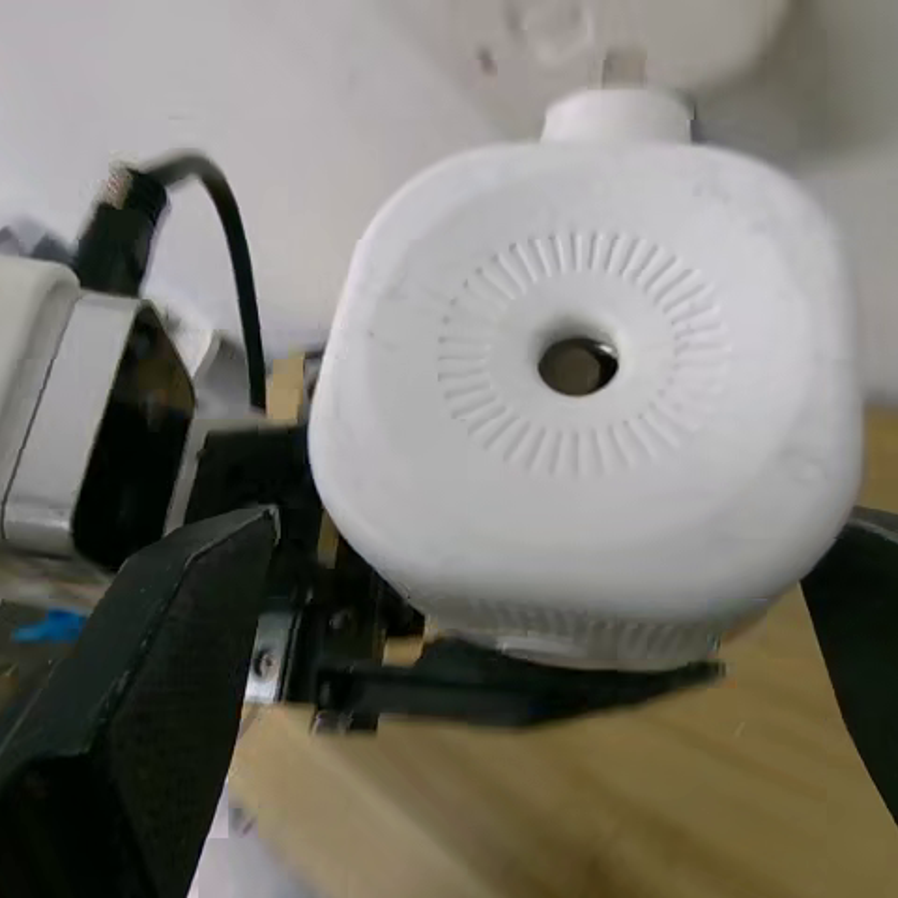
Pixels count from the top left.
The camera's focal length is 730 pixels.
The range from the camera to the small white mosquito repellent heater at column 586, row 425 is 7.4 cm.
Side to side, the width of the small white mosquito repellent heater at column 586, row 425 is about 6.1 cm.
